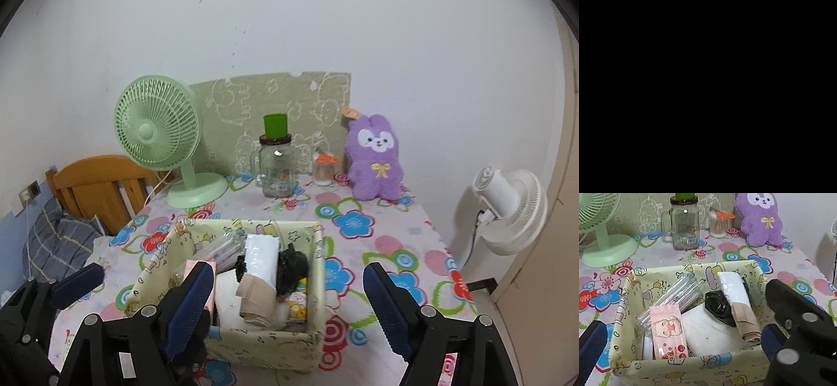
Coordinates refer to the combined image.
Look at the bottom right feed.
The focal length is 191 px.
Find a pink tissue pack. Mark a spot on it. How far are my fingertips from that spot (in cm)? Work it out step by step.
Where the fingertips would meet: pixel (682, 318), depth ≈ 13.1 cm
Pink tissue pack: pixel (669, 336), depth ≈ 22.0 cm
Forward = object depth − fingertip depth = 22.0 − 13.1 = 8.9 cm
Right of the fingertips ≈ -1.7 cm
Down from the fingertips ≈ 4.6 cm
Straight-line distance = √(forward² + right² + down²) = √(8.9² + (-1.7)² + 4.6²) = 10.2 cm
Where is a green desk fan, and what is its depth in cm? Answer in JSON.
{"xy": [579, 198], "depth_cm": 32.7}
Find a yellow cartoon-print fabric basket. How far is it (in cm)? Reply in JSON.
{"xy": [681, 374], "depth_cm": 16.4}
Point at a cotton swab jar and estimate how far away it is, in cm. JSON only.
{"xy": [718, 226], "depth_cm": 54.9}
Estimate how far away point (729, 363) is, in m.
0.159
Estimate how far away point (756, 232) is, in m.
0.498
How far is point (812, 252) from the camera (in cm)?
73.1
